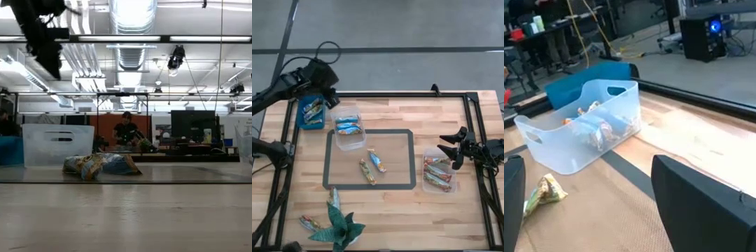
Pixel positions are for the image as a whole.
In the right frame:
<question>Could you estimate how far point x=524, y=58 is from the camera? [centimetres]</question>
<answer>Close to 397.8 centimeters.</answer>
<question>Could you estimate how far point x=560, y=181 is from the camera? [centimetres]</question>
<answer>Close to 44.6 centimeters.</answer>
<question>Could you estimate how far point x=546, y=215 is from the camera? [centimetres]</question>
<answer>Close to 38.1 centimeters.</answer>
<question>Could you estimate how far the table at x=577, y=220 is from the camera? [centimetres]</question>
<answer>Close to 36.2 centimeters.</answer>
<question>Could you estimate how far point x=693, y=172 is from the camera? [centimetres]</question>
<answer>Close to 9.6 centimeters.</answer>
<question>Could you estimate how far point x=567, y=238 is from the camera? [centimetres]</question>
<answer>Close to 33.8 centimeters.</answer>
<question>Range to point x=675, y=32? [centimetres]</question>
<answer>Maybe 484.7 centimeters.</answer>
